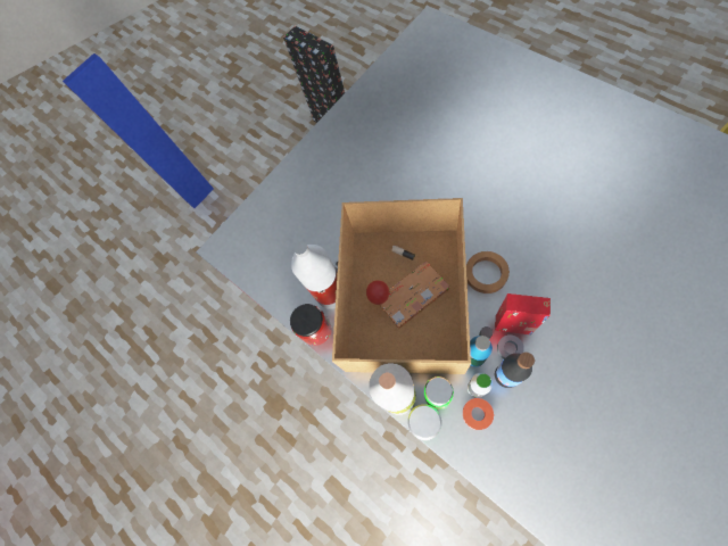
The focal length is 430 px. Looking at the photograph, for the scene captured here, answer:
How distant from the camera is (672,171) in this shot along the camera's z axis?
1.180 meters

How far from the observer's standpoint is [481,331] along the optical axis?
1.065 meters

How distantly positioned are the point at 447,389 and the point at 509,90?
96.3 cm

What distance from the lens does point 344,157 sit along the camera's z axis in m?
1.349

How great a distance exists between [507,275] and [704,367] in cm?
48.2

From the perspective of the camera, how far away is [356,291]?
1.182 metres

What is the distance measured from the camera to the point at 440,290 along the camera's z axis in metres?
1.128

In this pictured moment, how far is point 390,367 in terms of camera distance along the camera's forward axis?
0.846 metres

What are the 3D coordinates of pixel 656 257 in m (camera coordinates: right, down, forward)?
(0.749, -0.039, 1.103)

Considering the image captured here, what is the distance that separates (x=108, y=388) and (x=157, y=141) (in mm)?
1100

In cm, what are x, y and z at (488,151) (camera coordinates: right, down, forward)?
(37.1, -36.0, 128.3)

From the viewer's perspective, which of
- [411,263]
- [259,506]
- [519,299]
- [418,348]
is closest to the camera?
[519,299]

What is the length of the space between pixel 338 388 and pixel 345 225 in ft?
2.934

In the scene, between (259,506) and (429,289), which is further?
(259,506)

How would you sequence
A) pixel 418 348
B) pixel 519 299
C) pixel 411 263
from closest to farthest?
pixel 519 299
pixel 418 348
pixel 411 263

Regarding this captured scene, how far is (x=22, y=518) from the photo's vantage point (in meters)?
1.765

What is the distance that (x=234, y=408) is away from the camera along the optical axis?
5.908 feet

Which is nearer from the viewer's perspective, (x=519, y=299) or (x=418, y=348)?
(x=519, y=299)

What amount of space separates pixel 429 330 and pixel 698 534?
69.1cm

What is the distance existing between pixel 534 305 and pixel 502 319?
9.0 centimetres

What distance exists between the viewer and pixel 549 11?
7.609 ft

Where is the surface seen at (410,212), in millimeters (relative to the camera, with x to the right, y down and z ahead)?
(119, -158, 1118)
